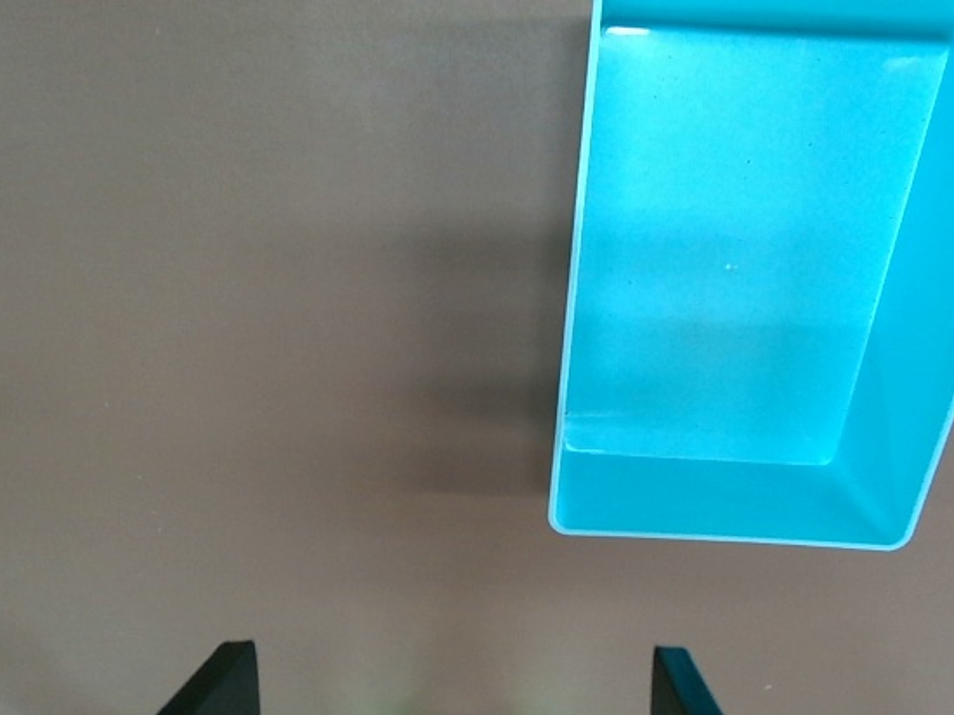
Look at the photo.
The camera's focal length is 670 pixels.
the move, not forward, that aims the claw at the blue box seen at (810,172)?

Shift it 21.7 cm to the right and 19.0 cm up.

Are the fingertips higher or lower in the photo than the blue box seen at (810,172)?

The fingertips are lower in the photo.

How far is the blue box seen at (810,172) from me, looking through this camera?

44.3 cm.

